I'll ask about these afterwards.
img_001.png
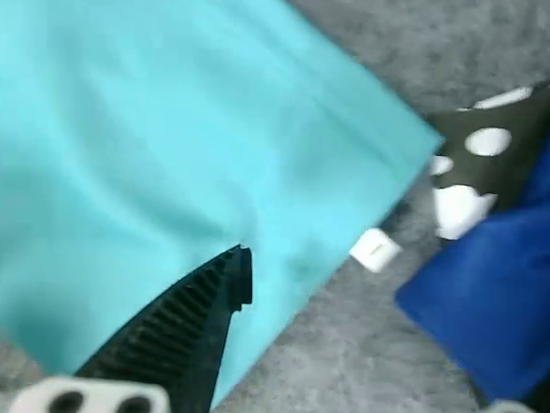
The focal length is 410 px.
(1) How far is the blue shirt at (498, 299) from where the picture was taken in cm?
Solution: 13.0 cm
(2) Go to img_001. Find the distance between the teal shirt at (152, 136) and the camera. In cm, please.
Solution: 16.1 cm
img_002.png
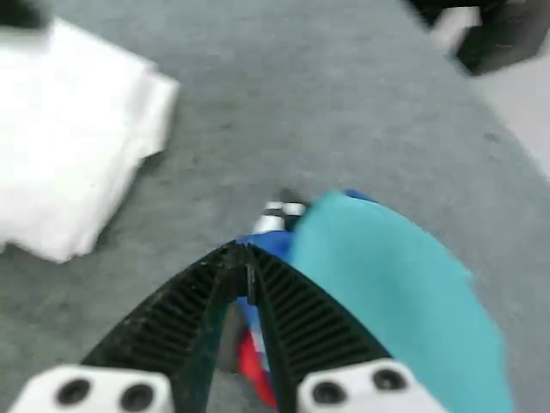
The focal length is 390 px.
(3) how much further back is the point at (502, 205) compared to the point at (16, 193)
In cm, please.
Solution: 14.8 cm
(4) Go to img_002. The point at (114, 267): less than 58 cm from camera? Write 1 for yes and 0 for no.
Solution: 1
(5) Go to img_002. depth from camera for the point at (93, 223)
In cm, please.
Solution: 28.4 cm
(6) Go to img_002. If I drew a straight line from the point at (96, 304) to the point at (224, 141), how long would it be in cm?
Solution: 15.6 cm
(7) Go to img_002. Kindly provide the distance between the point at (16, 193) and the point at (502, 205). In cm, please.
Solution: 44.4 cm
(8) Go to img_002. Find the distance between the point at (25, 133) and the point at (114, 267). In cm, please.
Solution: 11.1 cm
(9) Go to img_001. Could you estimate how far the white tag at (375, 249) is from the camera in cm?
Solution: 17.0 cm
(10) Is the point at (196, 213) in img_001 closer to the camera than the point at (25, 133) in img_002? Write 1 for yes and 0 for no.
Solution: 1
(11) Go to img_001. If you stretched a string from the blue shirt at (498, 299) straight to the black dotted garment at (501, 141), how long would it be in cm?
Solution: 5.0 cm
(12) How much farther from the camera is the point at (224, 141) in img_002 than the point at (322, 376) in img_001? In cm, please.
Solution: 12.1 cm
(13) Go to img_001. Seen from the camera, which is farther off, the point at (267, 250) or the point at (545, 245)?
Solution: the point at (267, 250)
